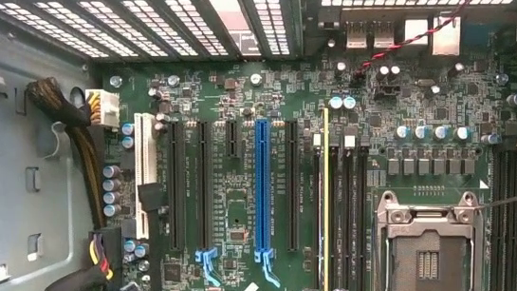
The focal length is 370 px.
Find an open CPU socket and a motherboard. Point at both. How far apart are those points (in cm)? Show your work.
Open CPU socket: pixel (426, 262), depth ~ 26.3 cm
Motherboard: pixel (229, 227), depth ~ 26.9 cm
Offset in the image plane ~ 14.3 cm
Depth offset = 26.9 - 26.3 = 0.6 cm
Straight-line distance = sqrt(offset in the image plane**2 + depth offset**2) = sqrt(14.3**2 + 0.6**2) = 14.3 cm
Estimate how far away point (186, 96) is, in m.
0.266
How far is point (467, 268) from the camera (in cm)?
26.4
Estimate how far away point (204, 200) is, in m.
0.261
